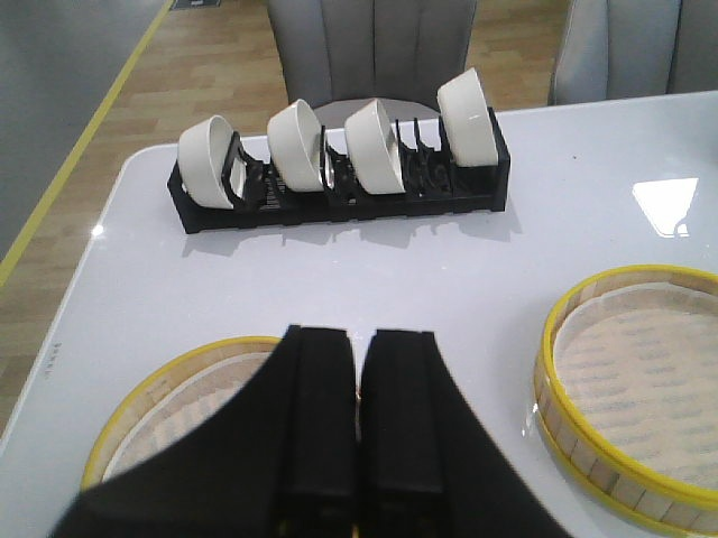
Who is nearer to the camera, point 189,76 or point 15,445?
[A] point 189,76 [B] point 15,445
-> B
Is point 475,211 nearer the camera than point 251,151, or is it the reverse?
[A] point 251,151 [B] point 475,211
-> B
What's the length of the vector from point 267,231 to point 189,76?
[A] 127 cm [B] 250 cm
-> B
